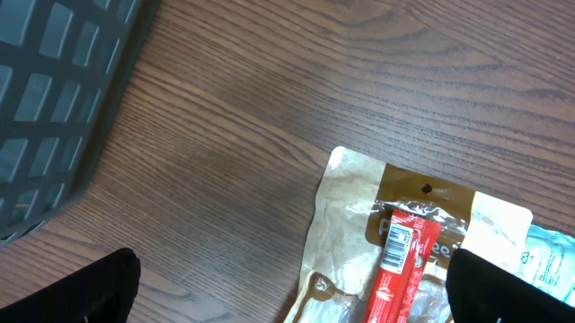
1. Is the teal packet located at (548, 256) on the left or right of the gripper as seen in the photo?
right
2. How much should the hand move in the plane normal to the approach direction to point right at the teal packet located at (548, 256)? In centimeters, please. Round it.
right 19 centimeters, down 9 centimeters
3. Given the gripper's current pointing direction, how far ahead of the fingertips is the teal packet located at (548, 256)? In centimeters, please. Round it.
approximately 9 centimeters
